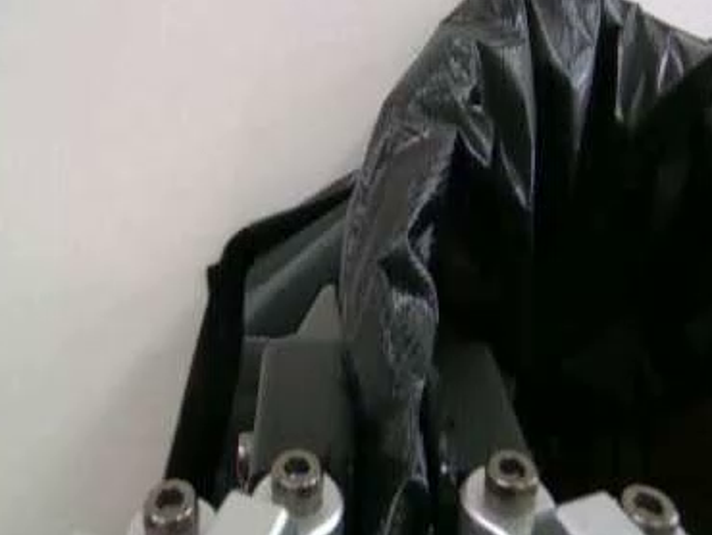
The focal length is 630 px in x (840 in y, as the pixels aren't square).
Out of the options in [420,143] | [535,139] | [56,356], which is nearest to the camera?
[420,143]

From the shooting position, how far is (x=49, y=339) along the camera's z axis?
326 mm

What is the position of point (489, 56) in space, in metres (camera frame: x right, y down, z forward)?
(0.027, -0.032, 0.131)

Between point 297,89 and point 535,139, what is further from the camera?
point 297,89

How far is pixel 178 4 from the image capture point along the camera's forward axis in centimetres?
33.2

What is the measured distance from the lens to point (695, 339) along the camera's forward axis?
206mm

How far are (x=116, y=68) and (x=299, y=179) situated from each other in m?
0.116

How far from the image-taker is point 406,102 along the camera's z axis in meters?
0.128

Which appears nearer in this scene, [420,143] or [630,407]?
[420,143]

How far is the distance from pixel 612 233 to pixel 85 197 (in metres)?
0.259

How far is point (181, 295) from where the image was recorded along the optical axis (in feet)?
1.180

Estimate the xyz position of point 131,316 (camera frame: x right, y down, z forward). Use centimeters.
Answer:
(-12.8, 2.1, 34.7)

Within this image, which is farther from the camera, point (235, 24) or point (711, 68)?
point (235, 24)

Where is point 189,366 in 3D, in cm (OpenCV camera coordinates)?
(-10.1, 4.5, 36.9)

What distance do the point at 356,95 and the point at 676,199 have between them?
0.237m

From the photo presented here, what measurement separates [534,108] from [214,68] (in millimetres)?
247

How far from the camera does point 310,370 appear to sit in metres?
0.112

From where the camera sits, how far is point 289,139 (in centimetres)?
37.7

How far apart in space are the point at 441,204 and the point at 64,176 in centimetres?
25.9

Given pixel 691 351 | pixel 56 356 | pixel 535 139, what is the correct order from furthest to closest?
pixel 56 356 → pixel 691 351 → pixel 535 139

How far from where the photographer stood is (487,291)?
0.141 metres

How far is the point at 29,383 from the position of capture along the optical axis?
32.4cm

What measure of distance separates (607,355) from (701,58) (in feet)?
0.223
